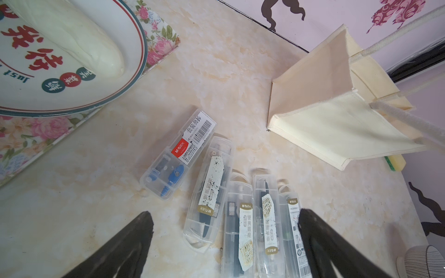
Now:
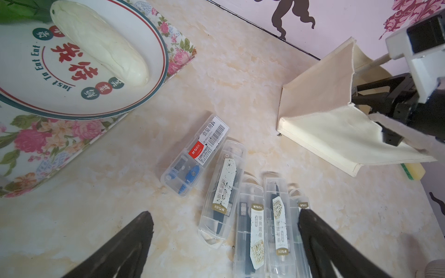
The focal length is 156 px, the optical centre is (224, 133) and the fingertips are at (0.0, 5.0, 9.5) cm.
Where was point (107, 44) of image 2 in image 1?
[70, 27]
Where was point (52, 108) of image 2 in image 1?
[4, 103]
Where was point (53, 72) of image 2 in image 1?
[5, 60]
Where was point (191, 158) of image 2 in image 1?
[174, 157]
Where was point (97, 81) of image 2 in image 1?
[62, 71]
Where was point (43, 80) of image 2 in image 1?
out of view
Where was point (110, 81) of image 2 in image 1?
[78, 71]
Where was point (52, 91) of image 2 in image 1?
[4, 83]
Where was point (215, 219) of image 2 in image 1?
[201, 222]
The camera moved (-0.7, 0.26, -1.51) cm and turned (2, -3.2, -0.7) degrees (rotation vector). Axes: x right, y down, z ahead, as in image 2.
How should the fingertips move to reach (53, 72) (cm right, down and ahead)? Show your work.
Match in image 1: (5, 60)
Lens distortion: small
Without the rotation = (5, 60) rotated by (-2, 3.2, 0.7) degrees = (33, 69)
Disparity in x = 33 − 53 = -20 px
Pixels from centre = 33 − 224 = -191 px
Depth = (focal length × move right − pixels from centre × move ahead) ÷ disparity = (156 × (-0.7) − (-191) × (-1.51)) ÷ (-20) = (-109.2 − 288.41) ÷ (-20) = -397.61 ÷ (-20) = 19.9 cm
Right of the camera ≈ -21.9 cm
Down from the camera ≈ -7.3 cm
From the fingertips = (right, down, depth) − fingertips = (-21.9, -7.3, 19.9) − (0.0, 5.0, 9.5) = (-21.9, -12.3, 10.4) cm
Between the fingers? no
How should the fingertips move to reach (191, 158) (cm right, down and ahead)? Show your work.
Match in image 1: (174, 157)
Lens distortion: small
Without the rotation = (174, 157) rotated by (-2, 3.2, 0.7) degrees = (183, 162)
Disparity in x = 183 − 191 = -8 px, too small to triangulate
Depth ≈ 21.7 cm
Right of the camera ≈ -4.6 cm
Down from the camera ≈ 3.3 cm
From the fingertips = (right, down, depth) − fingertips = (-4.6, 3.3, 21.7) − (0.0, 5.0, 9.5) = (-4.6, -1.7, 12.2) cm
Between the fingers? no
